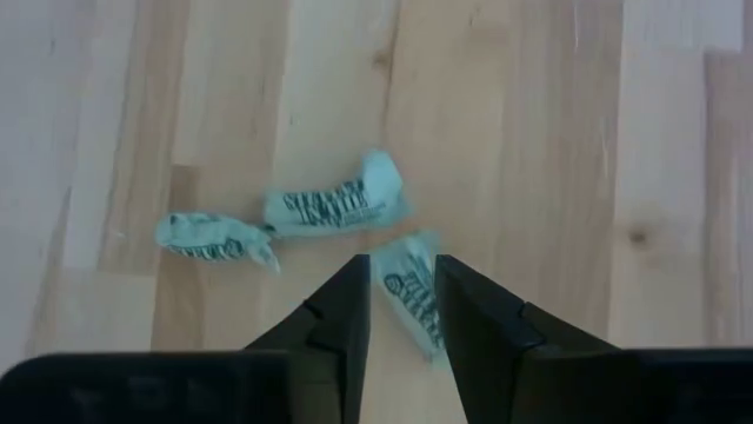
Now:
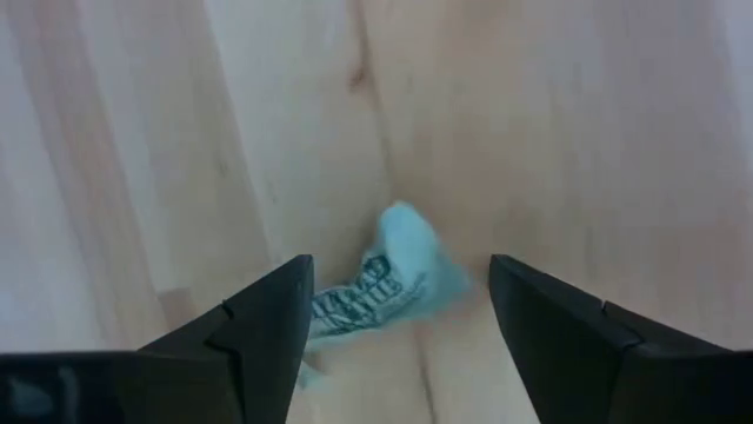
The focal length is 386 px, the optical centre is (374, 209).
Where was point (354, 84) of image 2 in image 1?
[376, 63]
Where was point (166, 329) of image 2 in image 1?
[168, 194]
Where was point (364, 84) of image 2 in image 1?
[383, 65]
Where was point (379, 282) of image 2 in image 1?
[352, 194]
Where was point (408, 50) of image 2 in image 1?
[421, 53]
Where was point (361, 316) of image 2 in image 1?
[330, 216]
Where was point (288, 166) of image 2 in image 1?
[312, 102]
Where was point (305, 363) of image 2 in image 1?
[270, 250]
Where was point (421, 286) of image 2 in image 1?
[379, 211]
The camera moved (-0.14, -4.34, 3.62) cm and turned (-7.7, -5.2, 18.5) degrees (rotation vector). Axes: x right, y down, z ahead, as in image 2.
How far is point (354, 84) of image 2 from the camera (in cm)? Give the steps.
In image 1: (376, 63)
Lens distortion: small
With the camera's turn undone = (376, 63) rotated by (7.7, 5.2, -18.5) degrees = (354, 3)
Parallax in y = 3 - 84 = -81 px
Pixels from centre = 3 - 209 = -206 px
Depth = (focal length · move down - pixels from centre · move ahead) / parallax = (386 · (-4.34) - (-206) · 3.62) / (-81) = (-1675.24 - (-745.72)) / (-81) = -929.52 / (-81) = 11.5 cm
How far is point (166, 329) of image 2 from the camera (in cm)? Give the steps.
In image 1: (168, 194)
Lens distortion: small
With the camera's turn undone = (168, 194) rotated by (7.7, 5.2, -18.5) degrees = (207, 203)
Parallax in y = 203 - 329 = -126 px
Pixels from centre = 203 - 209 = -6 px
Depth = (focal length · move down - pixels from centre · move ahead) / parallax = (386 · (-4.34) - (-6) · 3.62) / (-126) = (-1675.24 - (-21.72)) / (-126) = -1653.52 / (-126) = 13.1 cm
